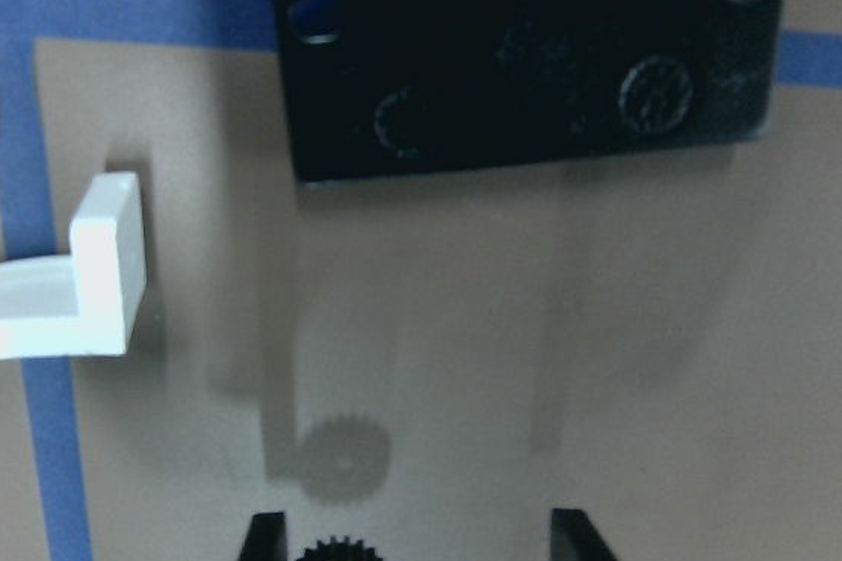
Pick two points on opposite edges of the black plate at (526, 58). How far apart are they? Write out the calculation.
Actual size ≈ 8.8 cm
Opposite edges: (279, 67), (780, 19)
Size in the image = √((780 - 279)² + (67 - 19)²) = 503 px
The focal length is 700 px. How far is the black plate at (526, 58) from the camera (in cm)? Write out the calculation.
Depth = focal length × actual size / size in the image = 700 × 8.8 / 503 = 12.2 cm
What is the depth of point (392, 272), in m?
0.147
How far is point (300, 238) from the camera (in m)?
0.142
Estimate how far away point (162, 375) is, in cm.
15.1
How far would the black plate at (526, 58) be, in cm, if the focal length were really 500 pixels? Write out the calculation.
Depth = focal length × actual size / size in the image = 500 × 8.8 / 503 = 8.7 cm
